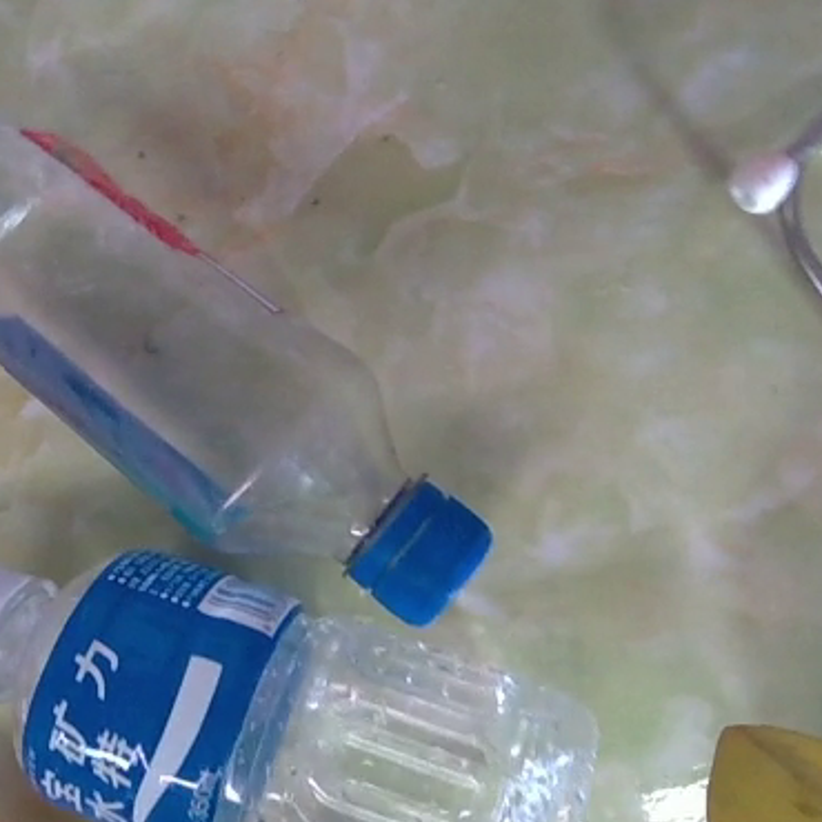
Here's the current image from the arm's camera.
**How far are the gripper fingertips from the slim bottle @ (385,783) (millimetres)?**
96 millimetres in a straight line.

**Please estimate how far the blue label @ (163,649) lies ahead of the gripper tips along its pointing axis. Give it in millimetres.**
81 millimetres ahead.

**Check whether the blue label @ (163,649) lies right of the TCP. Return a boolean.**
False

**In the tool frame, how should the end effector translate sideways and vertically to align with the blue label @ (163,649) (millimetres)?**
Go 38 millimetres to the left and 47 millimetres down.

